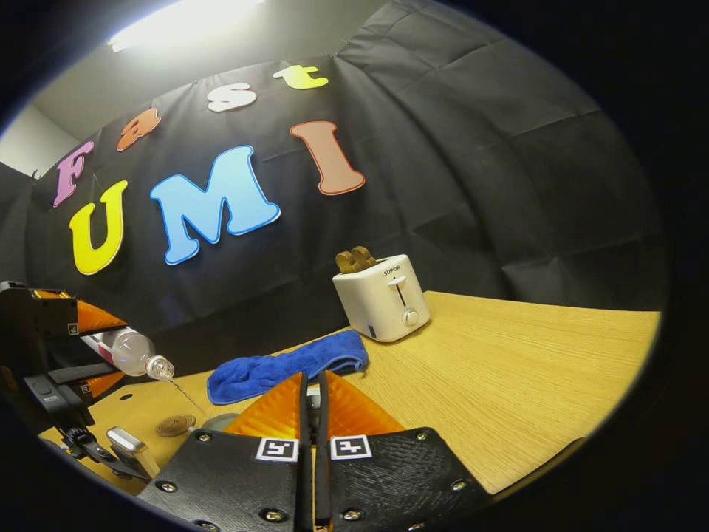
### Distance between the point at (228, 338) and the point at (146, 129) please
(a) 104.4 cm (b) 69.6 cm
a

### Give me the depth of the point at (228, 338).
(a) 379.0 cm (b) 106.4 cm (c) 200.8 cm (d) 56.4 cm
d

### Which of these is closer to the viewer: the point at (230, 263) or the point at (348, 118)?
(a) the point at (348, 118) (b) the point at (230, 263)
b

